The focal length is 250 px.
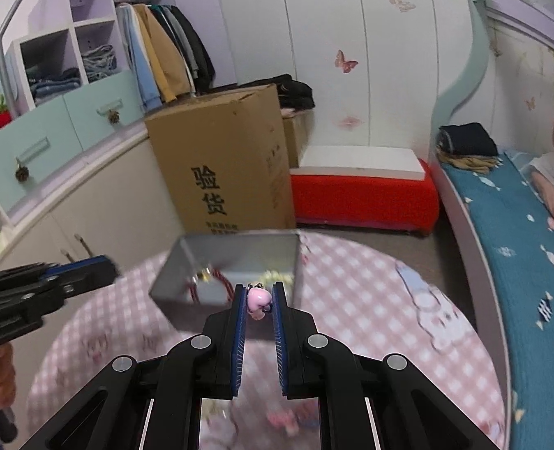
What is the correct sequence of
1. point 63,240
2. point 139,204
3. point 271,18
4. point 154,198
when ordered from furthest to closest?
point 271,18, point 154,198, point 139,204, point 63,240

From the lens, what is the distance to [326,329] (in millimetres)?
245

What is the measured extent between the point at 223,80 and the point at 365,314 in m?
1.45

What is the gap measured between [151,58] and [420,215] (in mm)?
1481

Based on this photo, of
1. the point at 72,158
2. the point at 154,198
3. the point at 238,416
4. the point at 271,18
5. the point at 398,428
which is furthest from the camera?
the point at 271,18

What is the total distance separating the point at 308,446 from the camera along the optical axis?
0.15 meters

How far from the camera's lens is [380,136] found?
134.4 centimetres

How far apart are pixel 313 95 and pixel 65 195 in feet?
4.24

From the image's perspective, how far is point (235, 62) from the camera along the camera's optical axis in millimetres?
1257

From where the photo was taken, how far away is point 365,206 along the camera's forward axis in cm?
123.8

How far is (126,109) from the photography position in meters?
0.85

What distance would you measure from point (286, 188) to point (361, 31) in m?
0.95

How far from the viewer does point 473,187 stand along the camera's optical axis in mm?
883

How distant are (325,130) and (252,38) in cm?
69.6

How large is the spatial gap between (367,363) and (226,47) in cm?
153.3

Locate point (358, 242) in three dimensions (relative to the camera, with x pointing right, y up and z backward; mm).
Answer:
(448, -91, -1337)

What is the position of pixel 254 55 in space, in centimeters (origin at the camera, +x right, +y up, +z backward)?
(-10.8, 96.7, -121.1)

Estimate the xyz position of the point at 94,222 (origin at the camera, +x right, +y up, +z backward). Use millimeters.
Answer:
(-609, 13, -694)

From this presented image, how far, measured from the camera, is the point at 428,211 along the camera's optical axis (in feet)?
3.77

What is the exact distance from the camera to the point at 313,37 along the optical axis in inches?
42.54

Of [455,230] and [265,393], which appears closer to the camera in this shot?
[265,393]

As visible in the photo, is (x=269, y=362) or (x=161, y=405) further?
(x=269, y=362)

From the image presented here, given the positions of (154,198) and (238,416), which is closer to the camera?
(238,416)
